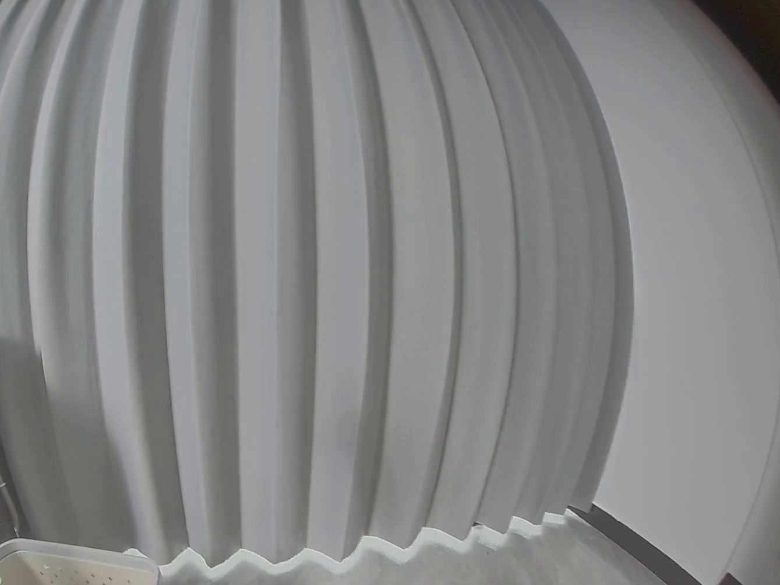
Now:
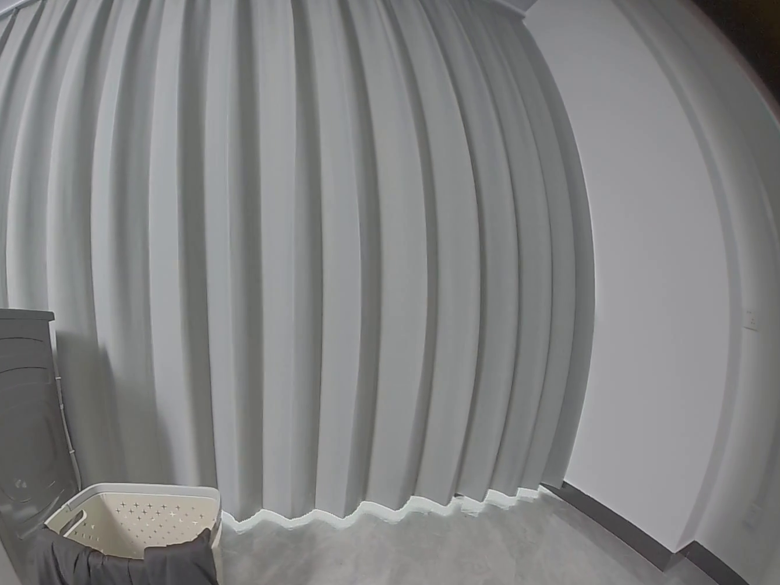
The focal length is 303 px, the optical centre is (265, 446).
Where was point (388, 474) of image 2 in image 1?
[398, 505]
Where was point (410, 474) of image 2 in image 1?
[424, 503]
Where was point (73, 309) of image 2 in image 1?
[3, 310]
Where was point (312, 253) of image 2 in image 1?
[299, 223]
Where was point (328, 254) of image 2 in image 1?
[320, 225]
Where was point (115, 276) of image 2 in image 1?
[47, 264]
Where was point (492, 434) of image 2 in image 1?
[522, 454]
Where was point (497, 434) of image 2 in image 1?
[527, 455]
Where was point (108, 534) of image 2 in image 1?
out of view
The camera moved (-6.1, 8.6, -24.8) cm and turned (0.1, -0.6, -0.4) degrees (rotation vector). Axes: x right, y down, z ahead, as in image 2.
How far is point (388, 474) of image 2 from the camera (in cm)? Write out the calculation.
Match in image 1: (398, 505)
Lens distortion: too large to triangulate
Depth by eye ~ 116.4 cm
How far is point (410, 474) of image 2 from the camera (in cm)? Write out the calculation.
Match in image 1: (424, 503)
Lens distortion: too large to triangulate
Depth by eye ~ 115.6 cm
